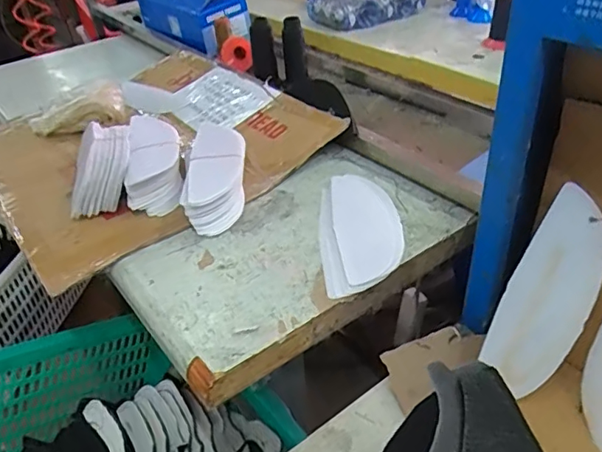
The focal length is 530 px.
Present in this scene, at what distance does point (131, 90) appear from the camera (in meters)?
1.01

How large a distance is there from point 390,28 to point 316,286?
0.71 metres

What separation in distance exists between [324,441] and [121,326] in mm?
456

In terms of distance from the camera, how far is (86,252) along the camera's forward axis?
69.3 cm

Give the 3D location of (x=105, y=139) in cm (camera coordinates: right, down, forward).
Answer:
(-28.5, -12.6, 77.7)

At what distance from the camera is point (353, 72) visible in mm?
1031

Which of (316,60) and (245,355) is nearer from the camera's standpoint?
(245,355)

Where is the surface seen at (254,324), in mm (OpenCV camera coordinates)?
(-49, 103, 554)

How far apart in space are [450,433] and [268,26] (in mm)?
913

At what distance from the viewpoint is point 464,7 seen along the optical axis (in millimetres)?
1158

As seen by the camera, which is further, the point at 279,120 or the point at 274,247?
the point at 279,120

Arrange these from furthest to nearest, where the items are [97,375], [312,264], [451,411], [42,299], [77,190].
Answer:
1. [42,299]
2. [97,375]
3. [77,190]
4. [312,264]
5. [451,411]

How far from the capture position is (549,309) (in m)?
0.50

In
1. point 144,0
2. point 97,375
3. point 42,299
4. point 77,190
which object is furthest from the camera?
point 144,0

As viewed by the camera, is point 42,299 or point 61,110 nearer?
point 61,110

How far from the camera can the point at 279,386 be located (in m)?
0.95

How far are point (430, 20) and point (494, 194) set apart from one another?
75.4 centimetres

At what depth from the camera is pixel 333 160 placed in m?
0.82

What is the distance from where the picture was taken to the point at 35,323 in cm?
104.6

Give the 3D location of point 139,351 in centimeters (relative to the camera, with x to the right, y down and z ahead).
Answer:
(-27.2, 21.0, 89.5)

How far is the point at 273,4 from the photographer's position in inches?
49.03

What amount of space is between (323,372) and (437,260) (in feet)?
2.50

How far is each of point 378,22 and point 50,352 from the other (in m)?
0.88
